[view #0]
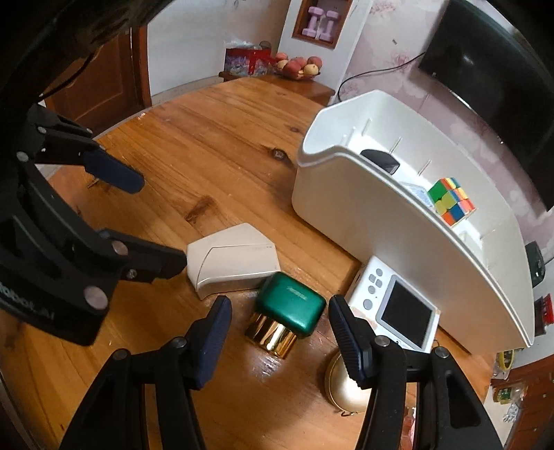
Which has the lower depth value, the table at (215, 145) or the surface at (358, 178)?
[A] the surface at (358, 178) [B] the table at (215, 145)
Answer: [A] the surface at (358, 178)
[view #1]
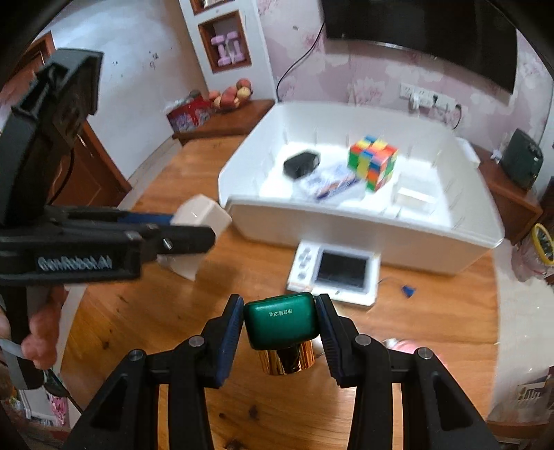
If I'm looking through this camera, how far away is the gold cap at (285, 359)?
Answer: 4 inches
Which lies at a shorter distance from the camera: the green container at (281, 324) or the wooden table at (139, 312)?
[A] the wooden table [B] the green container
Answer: [B] the green container
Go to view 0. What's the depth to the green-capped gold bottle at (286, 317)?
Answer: 4 inches
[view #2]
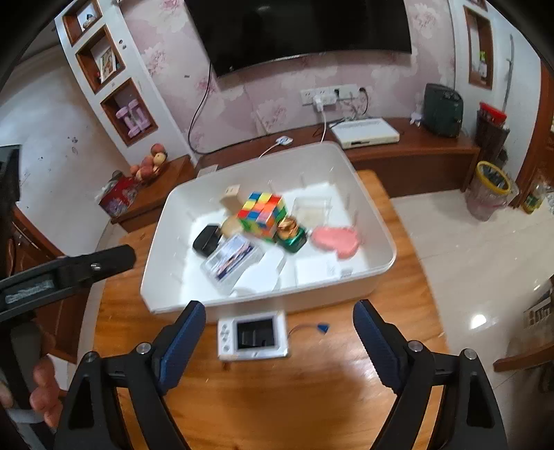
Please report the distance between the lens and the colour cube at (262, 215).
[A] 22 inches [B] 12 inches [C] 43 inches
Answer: [B] 12 inches
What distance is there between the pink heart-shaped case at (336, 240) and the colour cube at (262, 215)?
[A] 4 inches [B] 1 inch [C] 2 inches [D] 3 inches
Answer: [A] 4 inches
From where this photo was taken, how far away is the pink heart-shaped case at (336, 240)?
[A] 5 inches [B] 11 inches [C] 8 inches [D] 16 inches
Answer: [B] 11 inches
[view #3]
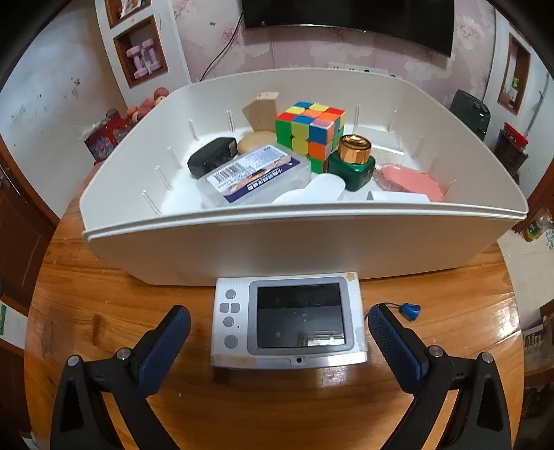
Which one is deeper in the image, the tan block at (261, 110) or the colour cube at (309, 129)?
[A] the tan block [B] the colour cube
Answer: [A] the tan block
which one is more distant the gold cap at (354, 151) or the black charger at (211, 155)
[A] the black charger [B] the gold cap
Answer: [A] the black charger
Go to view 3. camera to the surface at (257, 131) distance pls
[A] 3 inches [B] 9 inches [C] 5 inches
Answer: [B] 9 inches
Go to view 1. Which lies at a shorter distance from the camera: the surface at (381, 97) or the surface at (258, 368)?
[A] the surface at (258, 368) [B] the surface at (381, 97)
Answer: [A] the surface at (258, 368)
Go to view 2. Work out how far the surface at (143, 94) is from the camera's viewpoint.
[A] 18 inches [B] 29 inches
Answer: [B] 29 inches
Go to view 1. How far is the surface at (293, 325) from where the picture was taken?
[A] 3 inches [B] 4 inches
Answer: [B] 4 inches
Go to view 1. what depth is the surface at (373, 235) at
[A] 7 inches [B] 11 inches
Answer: [A] 7 inches
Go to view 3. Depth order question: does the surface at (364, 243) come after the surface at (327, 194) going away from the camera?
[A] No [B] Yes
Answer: [A] No
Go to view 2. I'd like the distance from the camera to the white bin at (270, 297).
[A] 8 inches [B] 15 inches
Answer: [A] 8 inches
